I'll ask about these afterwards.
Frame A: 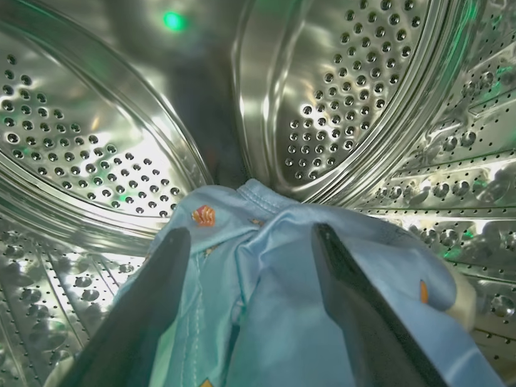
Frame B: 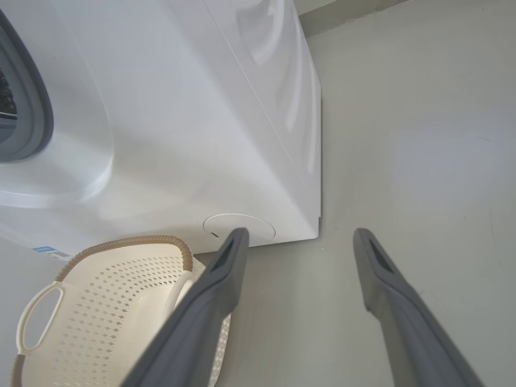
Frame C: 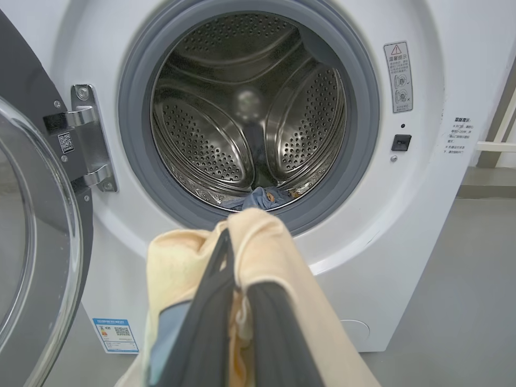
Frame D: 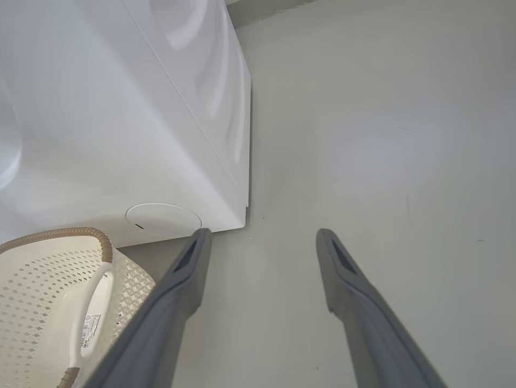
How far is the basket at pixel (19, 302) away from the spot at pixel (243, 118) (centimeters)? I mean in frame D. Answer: 50.6
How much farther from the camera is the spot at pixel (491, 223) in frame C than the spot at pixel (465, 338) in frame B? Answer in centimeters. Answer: 76.5
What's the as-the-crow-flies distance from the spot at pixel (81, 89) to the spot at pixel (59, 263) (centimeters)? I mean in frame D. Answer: 35.3
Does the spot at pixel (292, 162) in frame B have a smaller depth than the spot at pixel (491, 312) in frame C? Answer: yes
